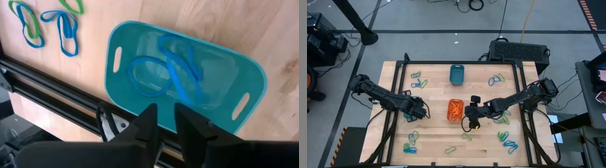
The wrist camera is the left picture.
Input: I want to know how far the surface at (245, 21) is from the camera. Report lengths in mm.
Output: Approx. 156 millimetres
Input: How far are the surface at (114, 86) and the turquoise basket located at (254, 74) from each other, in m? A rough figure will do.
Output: Approx. 0.15 metres
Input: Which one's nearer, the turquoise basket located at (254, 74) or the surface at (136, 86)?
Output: The turquoise basket located at (254, 74)
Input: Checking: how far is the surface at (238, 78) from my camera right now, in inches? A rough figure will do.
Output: Approx. 7 inches
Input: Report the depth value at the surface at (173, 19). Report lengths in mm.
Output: Approx. 181 millimetres
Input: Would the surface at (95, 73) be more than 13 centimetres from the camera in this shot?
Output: Yes
